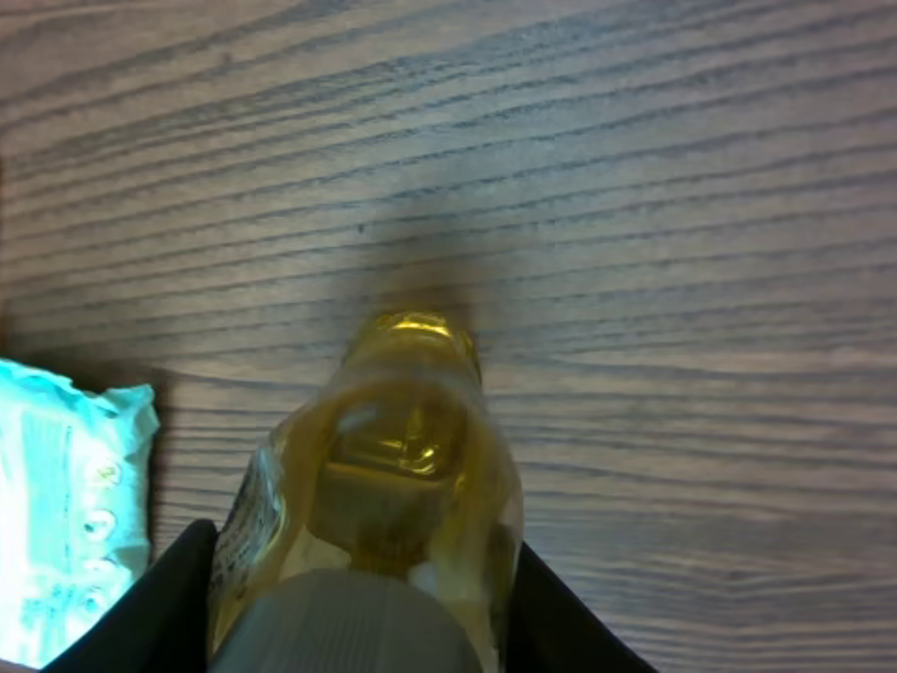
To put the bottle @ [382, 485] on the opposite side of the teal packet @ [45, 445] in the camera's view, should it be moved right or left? Left.
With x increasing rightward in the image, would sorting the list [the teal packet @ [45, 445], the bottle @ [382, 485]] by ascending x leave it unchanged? Yes.
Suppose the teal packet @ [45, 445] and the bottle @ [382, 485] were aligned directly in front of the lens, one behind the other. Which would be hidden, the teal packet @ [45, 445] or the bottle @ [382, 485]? The teal packet.
